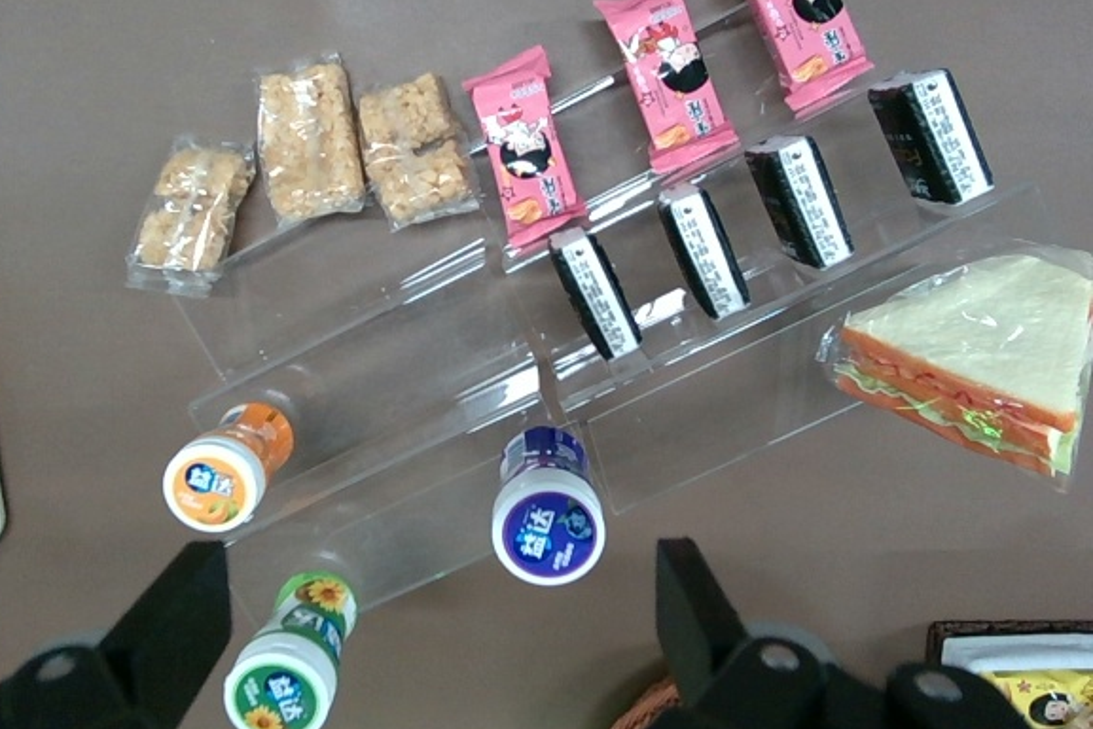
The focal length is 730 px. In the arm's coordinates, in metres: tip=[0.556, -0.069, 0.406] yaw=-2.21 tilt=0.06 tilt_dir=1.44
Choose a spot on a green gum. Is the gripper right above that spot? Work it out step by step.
Green gum: pixel (285, 675)
Going straight down, the gripper lands at: (515, 279)
Error right in the image: about -0.113 m
Error up in the image: about -0.170 m
Image right, in the arm's axes = (cos(yaw), sin(yaw)) = (cos(-2.21), sin(-2.21)) = (-0.597, -0.803)
Image up, in the arm's axes = (-sin(yaw), cos(yaw)) = (0.803, -0.597)
Move = error right * image right + error up * image up = -0.113 * (-0.597, -0.803) + (-0.170) * (0.803, -0.597) = (-0.069, 0.192) m
Goal = tip + move = (0.556, -0.069) + (-0.069, 0.192) = (0.487, 0.123) m
Length of the move = sqrt((-0.069)^2 + 0.192^2) = 0.204 m
Lined up (within 0.02 m)? 0.204 >= 0.02, so no
